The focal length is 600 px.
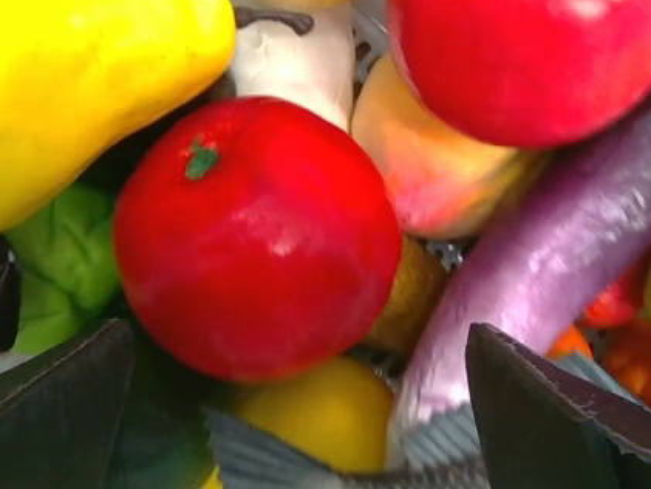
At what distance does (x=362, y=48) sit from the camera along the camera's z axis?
234 millimetres

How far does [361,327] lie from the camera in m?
0.163

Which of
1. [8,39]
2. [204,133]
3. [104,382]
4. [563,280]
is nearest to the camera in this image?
[8,39]

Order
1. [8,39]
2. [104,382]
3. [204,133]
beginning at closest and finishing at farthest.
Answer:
1. [8,39]
2. [104,382]
3. [204,133]

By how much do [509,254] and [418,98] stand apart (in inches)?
2.09

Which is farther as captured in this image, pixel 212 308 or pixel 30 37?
pixel 212 308

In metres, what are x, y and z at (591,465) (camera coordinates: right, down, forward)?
(0.036, 0.030, 0.081)

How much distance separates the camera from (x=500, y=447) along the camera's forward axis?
0.121 metres

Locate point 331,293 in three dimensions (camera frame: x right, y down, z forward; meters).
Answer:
(0.002, 0.012, 0.148)

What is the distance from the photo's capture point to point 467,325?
0.587ft

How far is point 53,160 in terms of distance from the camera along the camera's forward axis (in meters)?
0.118

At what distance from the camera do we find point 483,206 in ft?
0.670

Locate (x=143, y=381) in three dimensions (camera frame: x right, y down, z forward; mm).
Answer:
(-49, 36, 161)

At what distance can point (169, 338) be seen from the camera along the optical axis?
0.156m

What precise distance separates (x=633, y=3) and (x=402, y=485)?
134 millimetres

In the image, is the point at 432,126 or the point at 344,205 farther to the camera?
the point at 432,126

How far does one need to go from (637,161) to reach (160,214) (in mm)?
133

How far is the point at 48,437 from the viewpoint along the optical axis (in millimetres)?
103

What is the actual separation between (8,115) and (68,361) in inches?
1.80

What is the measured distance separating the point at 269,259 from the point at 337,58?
0.335 ft

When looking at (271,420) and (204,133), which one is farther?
(271,420)

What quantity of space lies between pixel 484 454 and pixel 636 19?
102 millimetres

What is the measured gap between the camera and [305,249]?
0.142 metres
